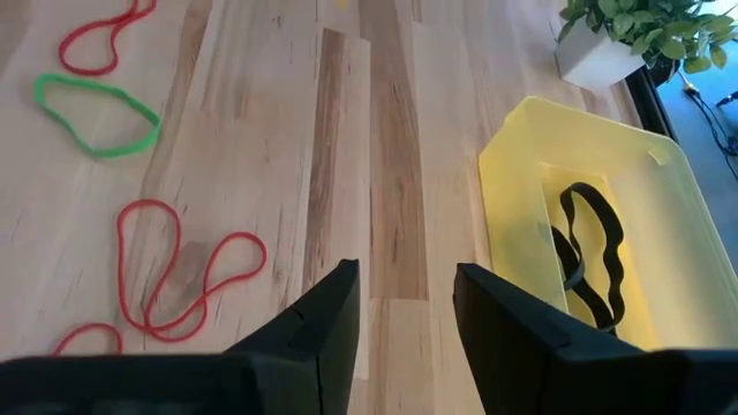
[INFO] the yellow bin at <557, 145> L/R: right
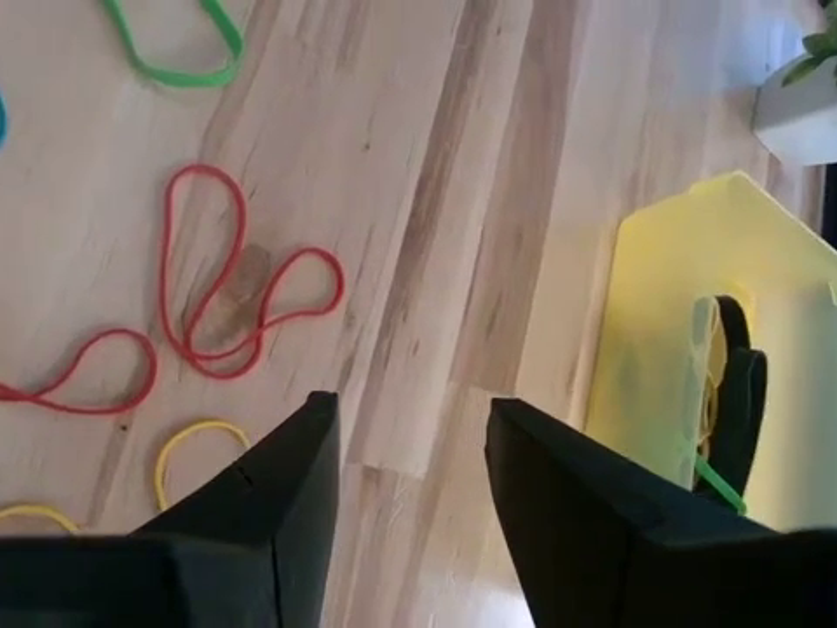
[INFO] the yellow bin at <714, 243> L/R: right
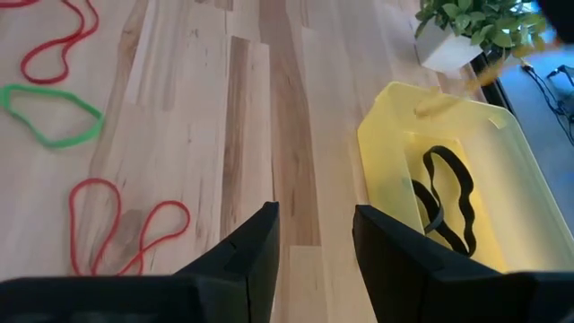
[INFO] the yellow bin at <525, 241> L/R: right
